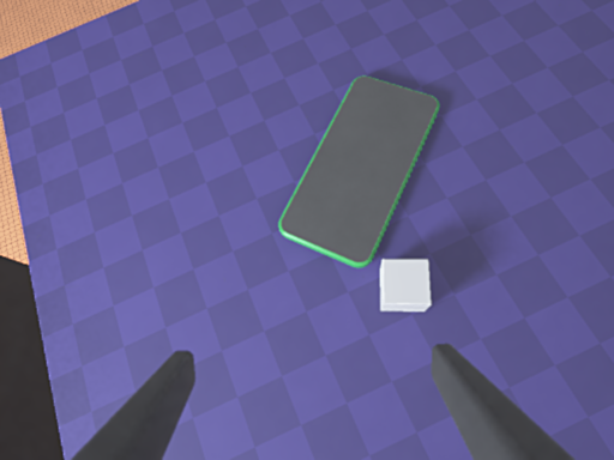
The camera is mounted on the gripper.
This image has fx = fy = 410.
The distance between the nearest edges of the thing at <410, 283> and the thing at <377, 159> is 0.8 centimetres.
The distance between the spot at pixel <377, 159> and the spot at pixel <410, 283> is 10.2 centimetres.
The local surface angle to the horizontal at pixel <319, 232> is 0 deg.
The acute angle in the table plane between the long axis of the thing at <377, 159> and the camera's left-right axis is 64 deg.
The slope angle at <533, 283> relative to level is 0 deg.
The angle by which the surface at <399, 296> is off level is 1 deg.
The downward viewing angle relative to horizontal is 69 deg.
